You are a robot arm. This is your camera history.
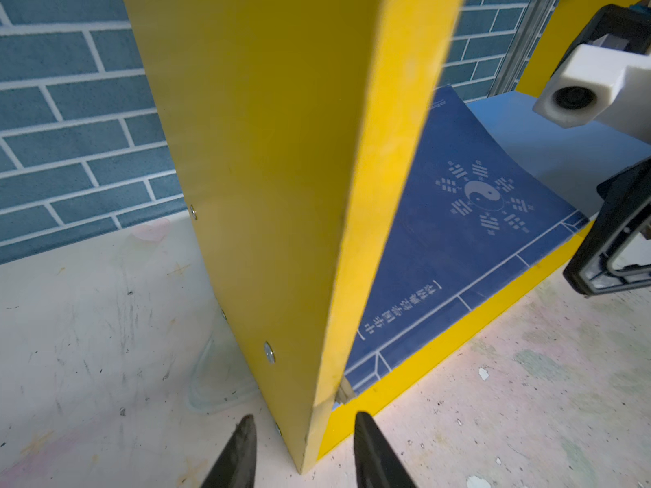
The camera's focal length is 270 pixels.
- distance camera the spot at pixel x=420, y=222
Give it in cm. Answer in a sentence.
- From the look of it, the spot at pixel x=420, y=222 is 17.0 centimetres from the camera.
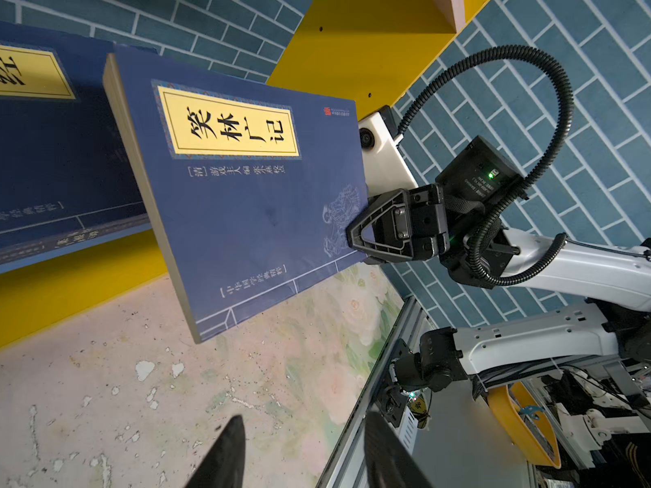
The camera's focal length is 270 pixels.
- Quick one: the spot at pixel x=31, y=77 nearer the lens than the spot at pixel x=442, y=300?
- yes
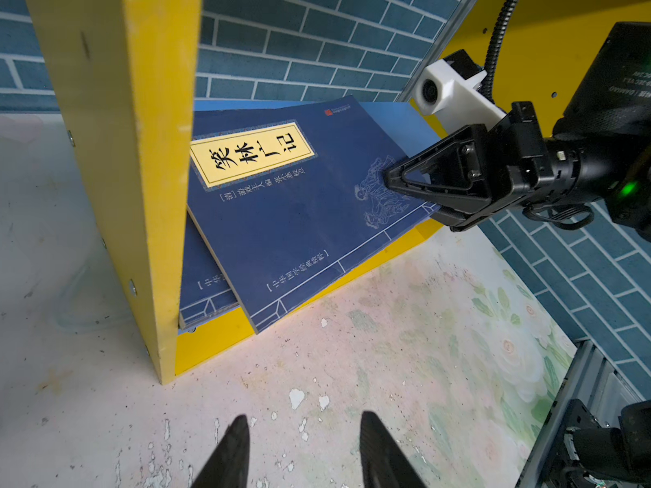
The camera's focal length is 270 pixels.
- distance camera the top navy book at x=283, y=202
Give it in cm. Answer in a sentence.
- Measured from the camera, the top navy book at x=283, y=202 is 19.4 centimetres away.
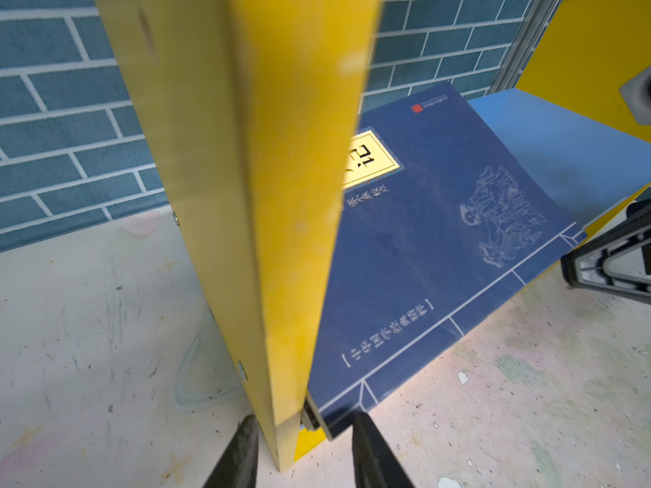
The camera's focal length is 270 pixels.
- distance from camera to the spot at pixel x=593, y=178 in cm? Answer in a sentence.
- The spot at pixel x=593, y=178 has a depth from the camera of 29.8 centimetres.
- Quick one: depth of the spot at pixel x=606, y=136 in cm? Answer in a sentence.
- Along the camera's viewing axis, the spot at pixel x=606, y=136 is 36.2 centimetres out.
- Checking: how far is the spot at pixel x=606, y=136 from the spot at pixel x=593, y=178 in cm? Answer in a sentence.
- The distance separating the spot at pixel x=606, y=136 and the spot at pixel x=593, y=178 is roughly 10.9 centimetres.
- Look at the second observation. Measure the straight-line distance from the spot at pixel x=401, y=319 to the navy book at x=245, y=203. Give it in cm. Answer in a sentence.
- A string stretched from the spot at pixel x=401, y=319 to the navy book at x=245, y=203 would measure 65.7 centimetres.
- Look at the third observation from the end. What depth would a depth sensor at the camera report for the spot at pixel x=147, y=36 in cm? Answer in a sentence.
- The distance from the camera to the spot at pixel x=147, y=36 comes out to 51.2 centimetres.
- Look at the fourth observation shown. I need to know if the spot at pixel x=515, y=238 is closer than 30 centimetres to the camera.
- yes
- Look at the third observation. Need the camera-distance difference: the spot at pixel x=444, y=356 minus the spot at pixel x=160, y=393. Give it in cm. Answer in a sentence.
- The camera's distance to the spot at pixel x=444, y=356 is greater than its distance to the spot at pixel x=160, y=393 by 19.6 centimetres.
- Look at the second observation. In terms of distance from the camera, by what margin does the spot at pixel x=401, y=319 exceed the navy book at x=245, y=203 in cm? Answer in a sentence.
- Along the optical axis, the spot at pixel x=401, y=319 is offset behind the navy book at x=245, y=203 by 57.2 centimetres.
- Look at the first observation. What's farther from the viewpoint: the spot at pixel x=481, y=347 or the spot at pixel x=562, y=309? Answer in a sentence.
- Of the spot at pixel x=481, y=347 and the spot at pixel x=562, y=309, the one sitting further away is the spot at pixel x=562, y=309.
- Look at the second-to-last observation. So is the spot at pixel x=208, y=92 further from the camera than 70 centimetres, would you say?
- no
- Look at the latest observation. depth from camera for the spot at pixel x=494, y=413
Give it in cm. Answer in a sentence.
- The camera sees the spot at pixel x=494, y=413 at a depth of 27.5 centimetres.
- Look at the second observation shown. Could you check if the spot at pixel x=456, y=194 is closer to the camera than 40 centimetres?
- yes
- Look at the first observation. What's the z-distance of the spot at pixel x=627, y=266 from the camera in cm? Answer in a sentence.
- The camera sees the spot at pixel x=627, y=266 at a depth of 14.3 centimetres.
